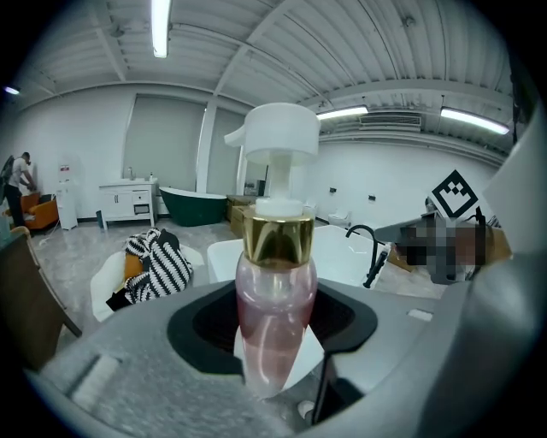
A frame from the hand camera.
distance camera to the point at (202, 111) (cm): 215.7
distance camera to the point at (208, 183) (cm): 279.4
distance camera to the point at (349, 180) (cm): 330.4
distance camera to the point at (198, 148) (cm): 238.3
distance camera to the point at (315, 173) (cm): 418.9
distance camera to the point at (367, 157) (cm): 284.8
